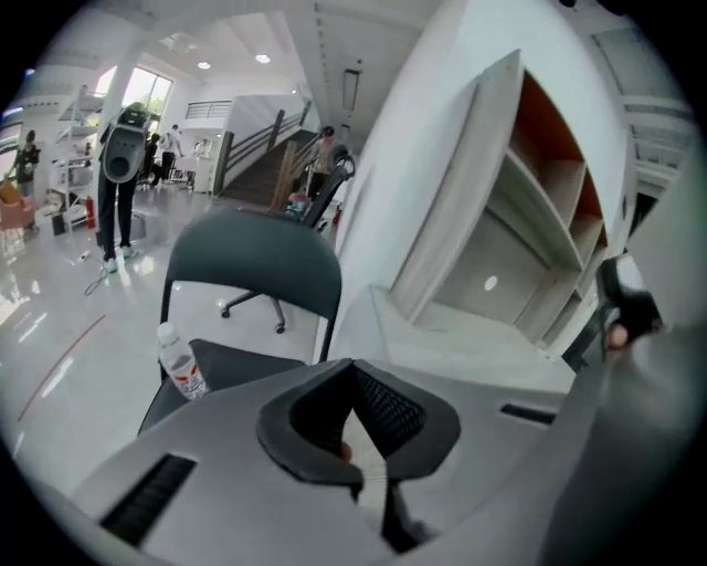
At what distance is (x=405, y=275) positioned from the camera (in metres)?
0.380

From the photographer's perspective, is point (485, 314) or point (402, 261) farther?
point (485, 314)

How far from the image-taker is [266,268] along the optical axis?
34.4 centimetres

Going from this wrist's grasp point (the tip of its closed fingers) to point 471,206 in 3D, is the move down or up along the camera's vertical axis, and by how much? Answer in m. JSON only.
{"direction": "up", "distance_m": 0.176}

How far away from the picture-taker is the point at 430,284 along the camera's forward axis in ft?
0.945

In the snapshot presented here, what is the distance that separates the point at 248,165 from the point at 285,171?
1541 millimetres

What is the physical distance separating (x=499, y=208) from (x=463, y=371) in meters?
0.382

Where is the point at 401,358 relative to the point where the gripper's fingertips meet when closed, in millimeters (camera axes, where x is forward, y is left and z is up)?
(105, -59, -55)

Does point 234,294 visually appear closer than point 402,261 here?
No

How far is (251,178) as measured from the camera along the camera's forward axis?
120.34 inches

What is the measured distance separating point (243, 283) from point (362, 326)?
0.929 feet

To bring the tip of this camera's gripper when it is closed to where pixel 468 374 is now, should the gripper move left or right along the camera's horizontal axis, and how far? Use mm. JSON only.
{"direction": "right", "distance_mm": 179}

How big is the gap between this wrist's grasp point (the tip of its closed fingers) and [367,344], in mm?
196

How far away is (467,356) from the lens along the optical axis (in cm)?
25.5

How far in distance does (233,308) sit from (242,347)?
32.8 cm

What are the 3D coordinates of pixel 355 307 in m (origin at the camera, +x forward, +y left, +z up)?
(0.440, -0.005, -0.072)

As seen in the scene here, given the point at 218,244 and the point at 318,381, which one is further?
the point at 218,244

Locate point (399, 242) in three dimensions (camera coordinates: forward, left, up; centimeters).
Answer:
(37.8, -10.8, 9.1)

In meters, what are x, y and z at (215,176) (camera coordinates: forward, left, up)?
(2.385, 2.688, 2.058)

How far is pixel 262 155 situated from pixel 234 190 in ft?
5.219

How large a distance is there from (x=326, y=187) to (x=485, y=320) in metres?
0.891

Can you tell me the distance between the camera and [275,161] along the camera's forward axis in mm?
3471

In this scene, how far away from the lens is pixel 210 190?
248.9 cm

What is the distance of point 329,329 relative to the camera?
40.6cm

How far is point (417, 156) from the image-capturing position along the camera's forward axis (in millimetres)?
319

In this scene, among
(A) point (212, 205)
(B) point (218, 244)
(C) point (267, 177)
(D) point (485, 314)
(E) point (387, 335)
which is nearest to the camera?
(E) point (387, 335)

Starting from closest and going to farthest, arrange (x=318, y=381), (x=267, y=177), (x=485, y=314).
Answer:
(x=318, y=381) → (x=485, y=314) → (x=267, y=177)
